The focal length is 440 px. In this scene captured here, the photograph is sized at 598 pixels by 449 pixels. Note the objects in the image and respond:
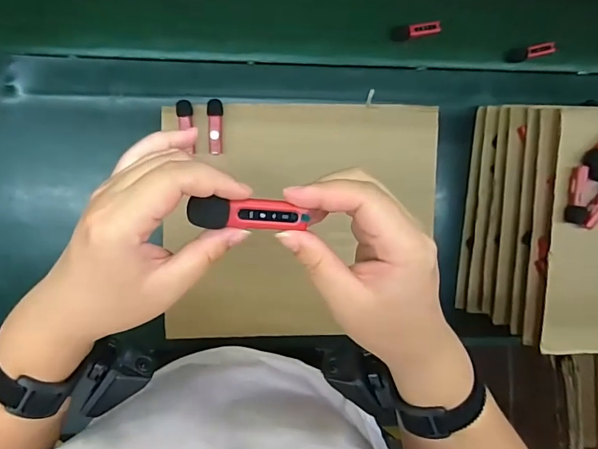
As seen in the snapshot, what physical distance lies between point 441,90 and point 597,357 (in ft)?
2.849

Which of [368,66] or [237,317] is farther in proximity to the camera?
[368,66]

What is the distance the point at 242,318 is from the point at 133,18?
448mm

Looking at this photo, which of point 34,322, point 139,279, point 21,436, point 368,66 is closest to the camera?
point 139,279

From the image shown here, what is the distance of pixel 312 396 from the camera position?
1.227ft

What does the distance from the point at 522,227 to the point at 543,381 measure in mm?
393

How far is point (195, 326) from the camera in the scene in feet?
1.874

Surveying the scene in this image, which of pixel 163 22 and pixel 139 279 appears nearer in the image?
pixel 139 279

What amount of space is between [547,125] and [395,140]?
178 millimetres

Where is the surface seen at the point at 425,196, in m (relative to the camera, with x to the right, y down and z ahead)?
(0.158, -0.035, 0.579)

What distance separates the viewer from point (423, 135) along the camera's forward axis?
1.847 ft

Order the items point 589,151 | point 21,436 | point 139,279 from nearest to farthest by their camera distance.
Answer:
1. point 139,279
2. point 21,436
3. point 589,151

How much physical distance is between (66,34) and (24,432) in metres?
0.521

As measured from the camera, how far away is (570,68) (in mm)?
704

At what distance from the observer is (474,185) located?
0.670m

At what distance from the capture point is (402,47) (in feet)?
2.169

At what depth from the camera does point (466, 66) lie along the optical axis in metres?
0.684

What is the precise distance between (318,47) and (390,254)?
479 mm

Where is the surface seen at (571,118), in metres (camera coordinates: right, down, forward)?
(0.310, -0.121, 0.546)

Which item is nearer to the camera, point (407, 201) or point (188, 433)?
point (188, 433)

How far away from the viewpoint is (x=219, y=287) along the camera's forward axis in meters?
0.588

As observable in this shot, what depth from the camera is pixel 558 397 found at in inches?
31.64

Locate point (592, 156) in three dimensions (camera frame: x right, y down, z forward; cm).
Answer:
(33.9, -7.8, 55.6)
